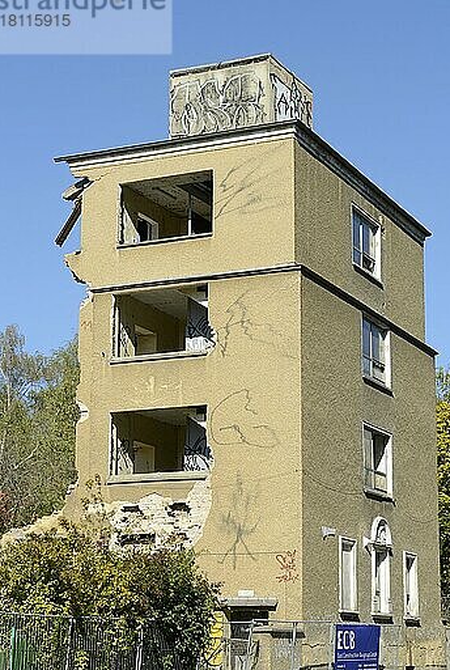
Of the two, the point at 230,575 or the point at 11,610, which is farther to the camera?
the point at 230,575

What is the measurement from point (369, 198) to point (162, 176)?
266 inches

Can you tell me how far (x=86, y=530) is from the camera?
104ft

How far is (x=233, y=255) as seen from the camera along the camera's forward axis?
34185mm

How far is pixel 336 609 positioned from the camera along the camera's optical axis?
32853 millimetres

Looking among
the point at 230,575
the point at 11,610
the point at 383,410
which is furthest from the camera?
the point at 383,410

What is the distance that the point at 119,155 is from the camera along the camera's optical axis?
119 ft

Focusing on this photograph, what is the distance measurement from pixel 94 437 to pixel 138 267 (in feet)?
16.1

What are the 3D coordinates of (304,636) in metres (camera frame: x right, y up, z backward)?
(1.93, -7.34, -30.67)

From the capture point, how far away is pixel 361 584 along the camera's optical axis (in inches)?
1367

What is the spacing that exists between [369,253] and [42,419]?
26.4 m

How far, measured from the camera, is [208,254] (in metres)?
34.6

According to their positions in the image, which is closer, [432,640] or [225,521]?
[225,521]

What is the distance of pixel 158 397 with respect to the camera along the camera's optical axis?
113ft

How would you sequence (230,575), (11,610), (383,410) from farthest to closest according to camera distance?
1. (383,410)
2. (230,575)
3. (11,610)

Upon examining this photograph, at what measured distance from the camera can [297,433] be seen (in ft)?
106

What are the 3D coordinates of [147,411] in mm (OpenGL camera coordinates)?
(-2144, -2108, -34814)

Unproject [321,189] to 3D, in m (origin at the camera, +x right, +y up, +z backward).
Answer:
(2.67, 4.05, -35.12)

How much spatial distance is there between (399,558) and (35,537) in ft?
49.7

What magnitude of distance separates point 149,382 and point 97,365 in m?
1.73

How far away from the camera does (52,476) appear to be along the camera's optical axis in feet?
188

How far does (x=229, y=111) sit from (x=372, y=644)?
51.7ft

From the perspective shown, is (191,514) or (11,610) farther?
(191,514)
